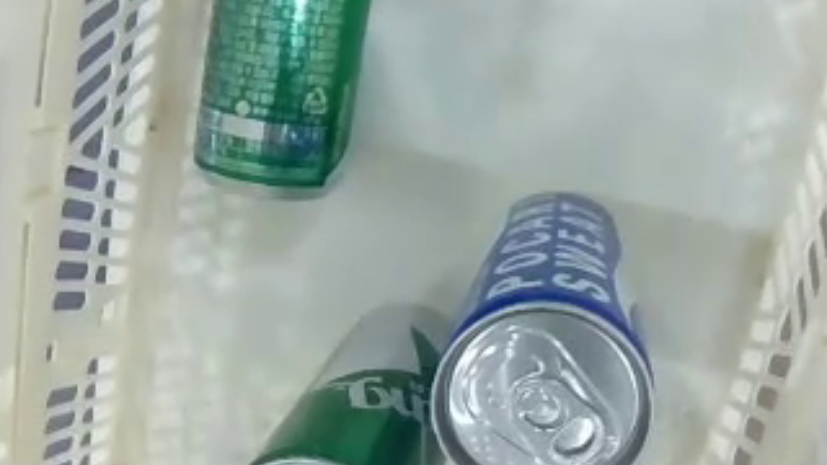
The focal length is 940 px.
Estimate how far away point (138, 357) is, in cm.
37.9
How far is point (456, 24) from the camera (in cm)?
31.6
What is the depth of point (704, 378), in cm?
33.0
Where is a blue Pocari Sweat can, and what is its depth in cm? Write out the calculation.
Position in the image: (544, 373)
Opposite edges: (461, 312), (652, 390)
Size in pixels = √((652 - 461)² + (390 - 312)²) = 206 px
True size ≈ 4.8 cm
Depth = focal length · true size / size in pixels = 940 · 4.8 / 206 = 21.9 cm
